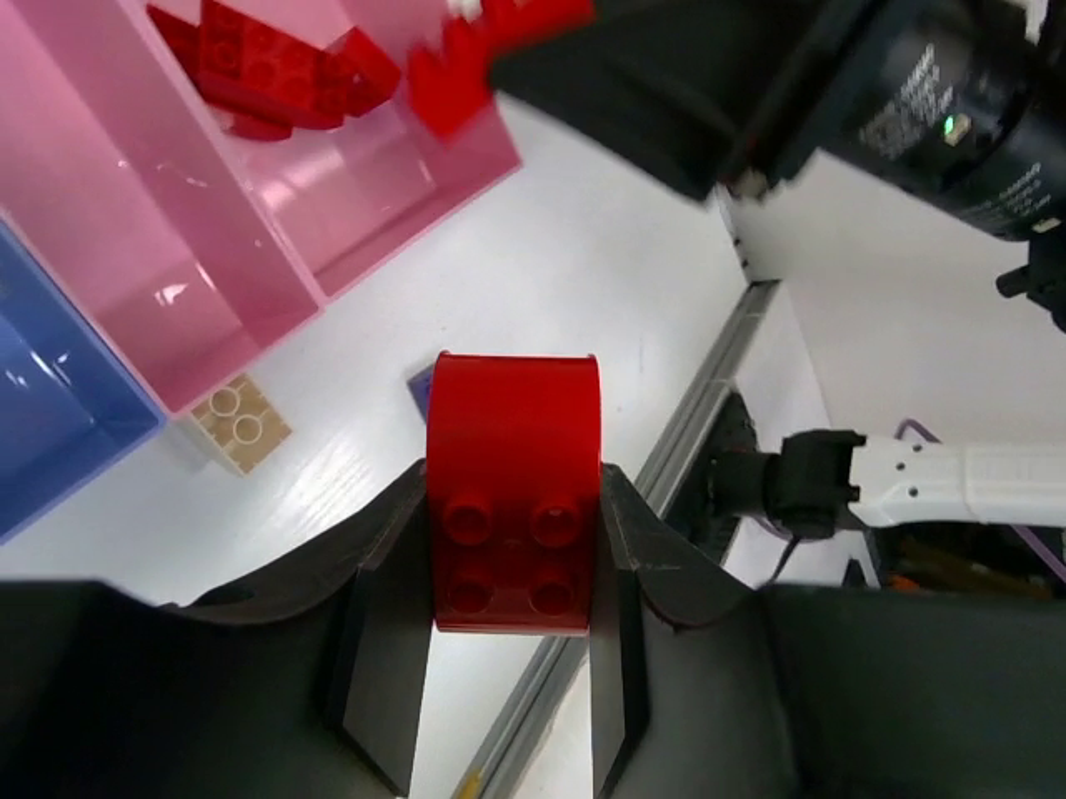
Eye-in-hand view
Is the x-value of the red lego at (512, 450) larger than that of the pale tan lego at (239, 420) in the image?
yes
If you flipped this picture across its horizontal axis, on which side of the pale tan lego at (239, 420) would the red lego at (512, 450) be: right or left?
right
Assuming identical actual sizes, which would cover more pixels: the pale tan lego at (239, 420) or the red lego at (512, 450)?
the red lego
